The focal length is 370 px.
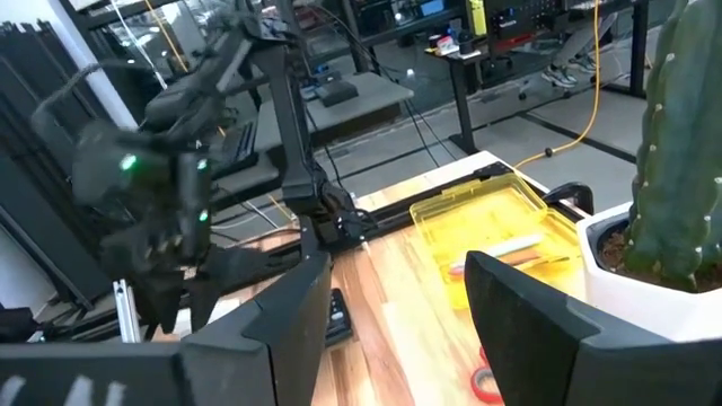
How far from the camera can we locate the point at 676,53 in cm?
22.9

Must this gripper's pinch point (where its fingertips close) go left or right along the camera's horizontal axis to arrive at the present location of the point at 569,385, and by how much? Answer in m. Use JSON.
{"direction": "right", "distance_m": 0.023}

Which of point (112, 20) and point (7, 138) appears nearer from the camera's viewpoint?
point (7, 138)

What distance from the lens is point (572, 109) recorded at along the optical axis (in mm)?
2970

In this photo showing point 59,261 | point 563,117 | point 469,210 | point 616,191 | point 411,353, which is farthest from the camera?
point 563,117

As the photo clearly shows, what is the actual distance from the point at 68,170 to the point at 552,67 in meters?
3.676

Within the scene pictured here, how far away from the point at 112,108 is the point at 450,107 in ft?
9.933

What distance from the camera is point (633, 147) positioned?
2.261 meters

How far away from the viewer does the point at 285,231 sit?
81.2 cm

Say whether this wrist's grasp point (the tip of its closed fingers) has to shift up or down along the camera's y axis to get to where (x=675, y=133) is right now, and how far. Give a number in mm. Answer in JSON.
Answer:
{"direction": "up", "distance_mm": 66}

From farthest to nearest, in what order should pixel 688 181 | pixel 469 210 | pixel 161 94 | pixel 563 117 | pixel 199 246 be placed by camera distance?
pixel 563 117 > pixel 469 210 > pixel 161 94 > pixel 199 246 > pixel 688 181

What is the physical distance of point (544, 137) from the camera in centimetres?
272.0

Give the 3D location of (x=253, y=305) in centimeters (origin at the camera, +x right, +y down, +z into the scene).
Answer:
(-2.2, 2.0, 7.1)

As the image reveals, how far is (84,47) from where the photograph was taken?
2847 millimetres

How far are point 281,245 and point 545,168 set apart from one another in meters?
2.107

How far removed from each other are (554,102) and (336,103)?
9.105ft

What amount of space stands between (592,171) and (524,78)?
1.787 meters

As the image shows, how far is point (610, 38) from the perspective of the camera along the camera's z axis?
10.584ft

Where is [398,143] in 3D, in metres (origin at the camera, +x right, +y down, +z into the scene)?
(0.285, -0.550, 3.418)

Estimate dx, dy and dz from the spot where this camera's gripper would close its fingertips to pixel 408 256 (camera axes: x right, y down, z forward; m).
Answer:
(0.059, 0.073, 0.516)

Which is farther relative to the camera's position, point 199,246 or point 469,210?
point 469,210

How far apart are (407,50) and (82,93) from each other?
2.690 metres

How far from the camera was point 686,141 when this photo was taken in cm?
24.7

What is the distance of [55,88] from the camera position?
8.283 feet

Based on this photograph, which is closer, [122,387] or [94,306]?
[122,387]

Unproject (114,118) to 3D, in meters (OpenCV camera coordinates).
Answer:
(-2.049, -0.677, 2.927)

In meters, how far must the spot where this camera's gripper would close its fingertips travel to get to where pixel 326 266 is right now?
0.025
